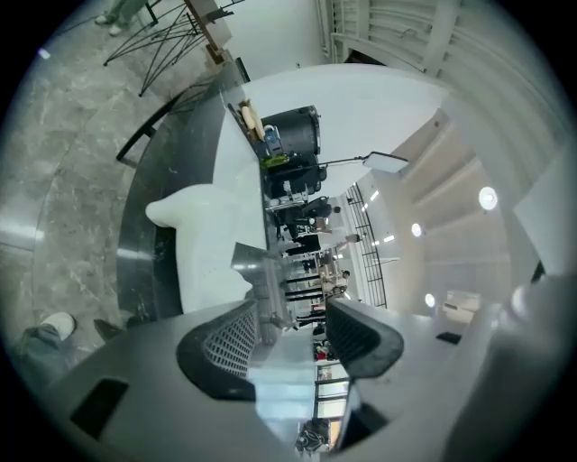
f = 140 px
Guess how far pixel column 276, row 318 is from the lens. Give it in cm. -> Around 41.0 cm.
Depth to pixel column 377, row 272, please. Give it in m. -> Around 5.711 m.
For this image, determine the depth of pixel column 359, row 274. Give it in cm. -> Around 568.0 cm.
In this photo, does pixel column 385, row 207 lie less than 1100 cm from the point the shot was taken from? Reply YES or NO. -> YES.
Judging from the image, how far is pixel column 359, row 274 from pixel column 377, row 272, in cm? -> Around 99.6 cm.
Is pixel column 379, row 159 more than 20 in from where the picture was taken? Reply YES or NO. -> YES.
